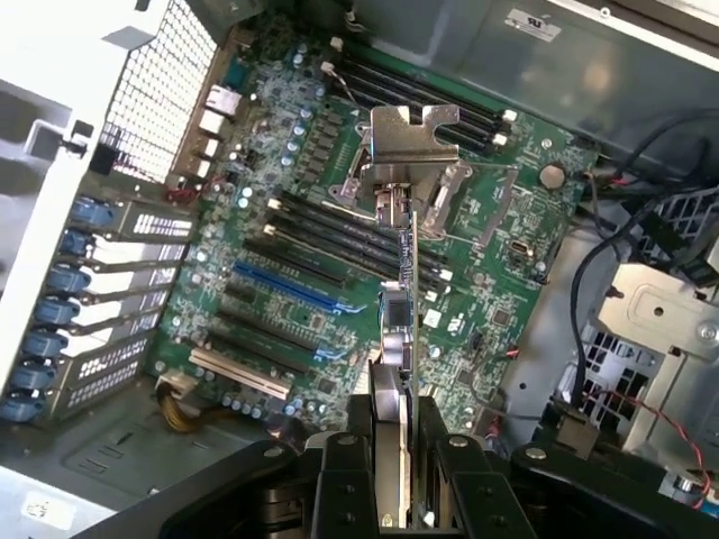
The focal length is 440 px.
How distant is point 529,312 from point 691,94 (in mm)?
183

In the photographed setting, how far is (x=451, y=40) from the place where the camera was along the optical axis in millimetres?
304

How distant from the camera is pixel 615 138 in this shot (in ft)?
1.115

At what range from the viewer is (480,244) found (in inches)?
12.06

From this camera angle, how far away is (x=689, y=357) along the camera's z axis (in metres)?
0.282

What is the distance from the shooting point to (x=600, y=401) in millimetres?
331

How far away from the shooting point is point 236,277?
36.9 cm

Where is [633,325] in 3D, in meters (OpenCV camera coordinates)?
(0.176, 0.032, 0.282)

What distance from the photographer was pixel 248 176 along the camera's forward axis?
36.4cm

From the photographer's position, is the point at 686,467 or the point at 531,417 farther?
the point at 531,417

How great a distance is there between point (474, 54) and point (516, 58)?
1.23 inches

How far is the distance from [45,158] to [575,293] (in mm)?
430

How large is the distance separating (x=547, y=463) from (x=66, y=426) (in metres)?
0.298

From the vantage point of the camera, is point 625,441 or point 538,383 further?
point 538,383

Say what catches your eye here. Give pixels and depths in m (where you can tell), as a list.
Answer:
- silver stamped bracket (409, 142)
- green motherboard (281, 225): 0.357 m

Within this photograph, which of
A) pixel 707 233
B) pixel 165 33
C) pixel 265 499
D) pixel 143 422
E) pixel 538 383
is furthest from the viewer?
pixel 538 383

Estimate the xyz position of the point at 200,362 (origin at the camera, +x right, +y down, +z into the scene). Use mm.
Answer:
(-129, 71, 360)

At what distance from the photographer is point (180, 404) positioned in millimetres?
340
